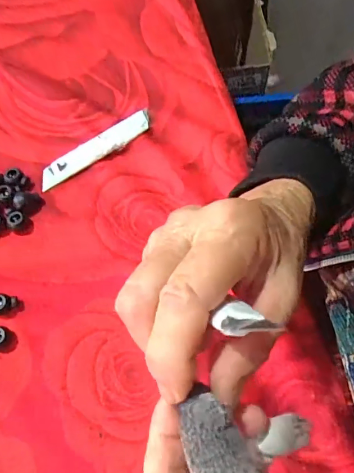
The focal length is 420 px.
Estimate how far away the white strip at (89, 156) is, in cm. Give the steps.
Edge pixels: (41, 183), (149, 119)
Actual size ≈ 10.2 cm
Size in the image = sqrt((149 - 41)^2 + (183 - 119)^2) = 126 px
Depth = focal length * actual size / size in the image = 420 * 10.2 / 126 = 34.0 cm
